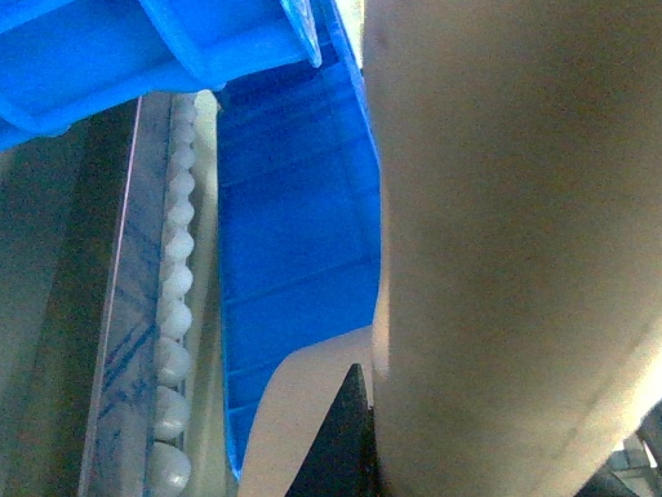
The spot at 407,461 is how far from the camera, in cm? The spot at 407,461 lies at roughly 6.5 centimeters from the camera.
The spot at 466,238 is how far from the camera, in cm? The spot at 466,238 lies at roughly 4.4 centimeters from the camera.
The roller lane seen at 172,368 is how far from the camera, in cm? The roller lane seen at 172,368 lies at roughly 35.1 centimeters from the camera.
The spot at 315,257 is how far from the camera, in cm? The spot at 315,257 lies at roughly 41.9 centimeters from the camera.
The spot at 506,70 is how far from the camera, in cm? The spot at 506,70 lies at roughly 3.7 centimeters from the camera.
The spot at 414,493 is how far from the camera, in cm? The spot at 414,493 lies at roughly 6.7 centimeters from the camera.
